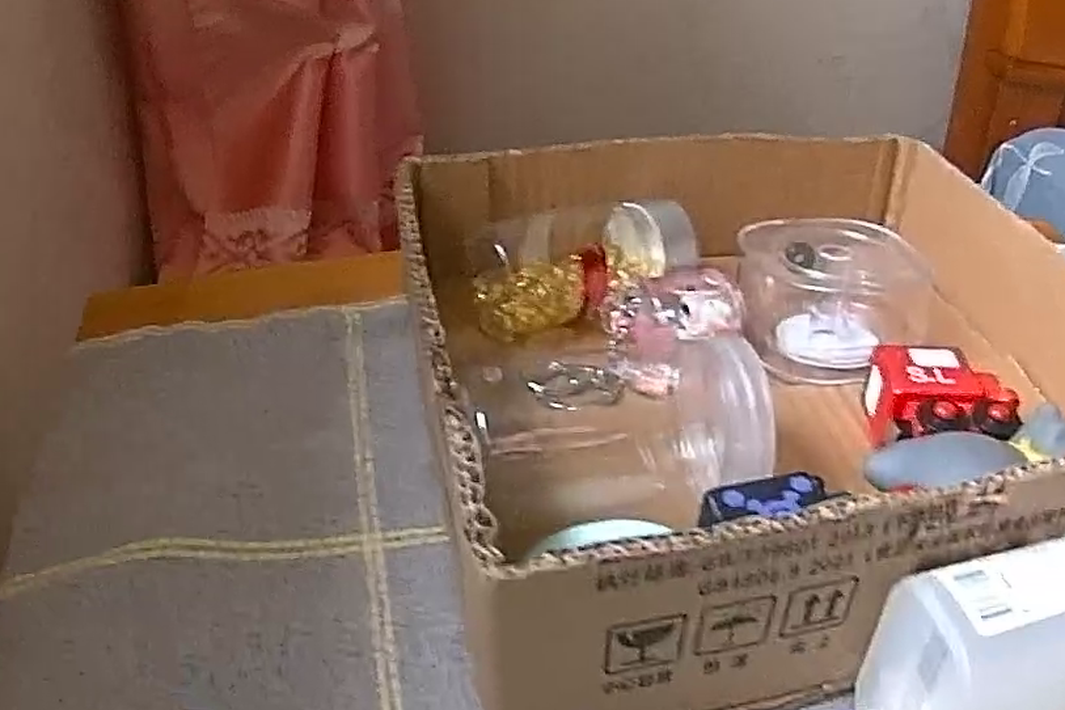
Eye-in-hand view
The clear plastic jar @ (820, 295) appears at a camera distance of three hundred sixty-four millimetres.
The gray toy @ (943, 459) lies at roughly two hundred eighty-one millimetres from the camera.
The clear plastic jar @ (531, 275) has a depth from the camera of three hundred ninety-four millimetres.
